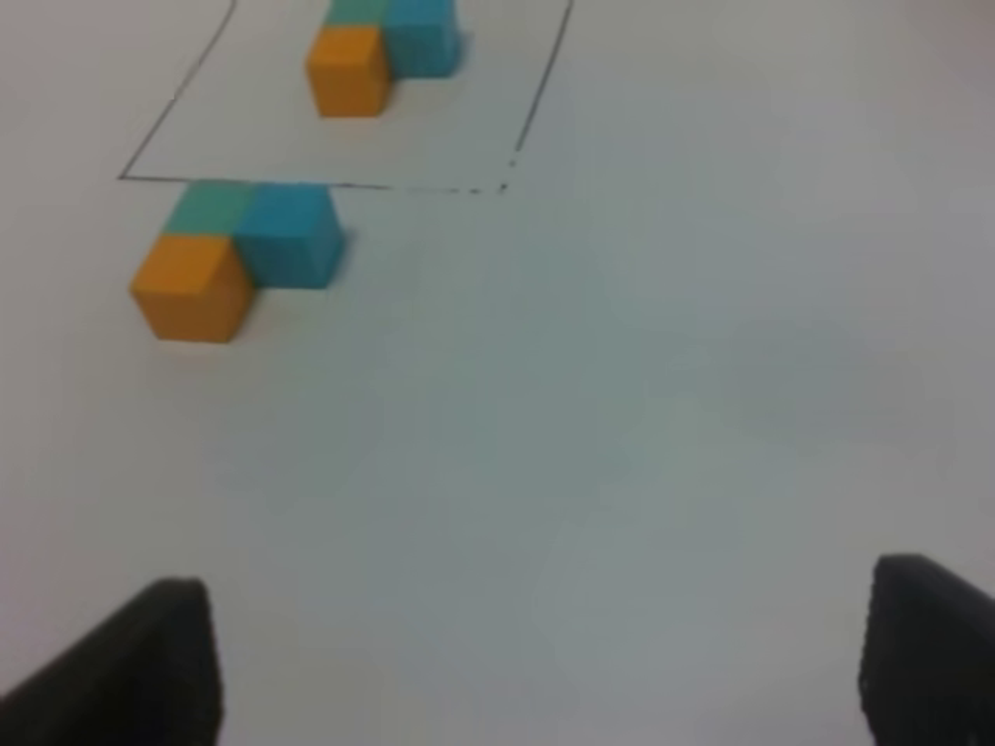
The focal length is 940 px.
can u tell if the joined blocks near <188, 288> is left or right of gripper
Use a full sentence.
In the photo, the joined blocks near <188, 288> are found to the left of the gripper.
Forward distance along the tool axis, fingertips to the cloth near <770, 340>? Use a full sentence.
I'd need a view that shows the cloth, and this one doesn't.
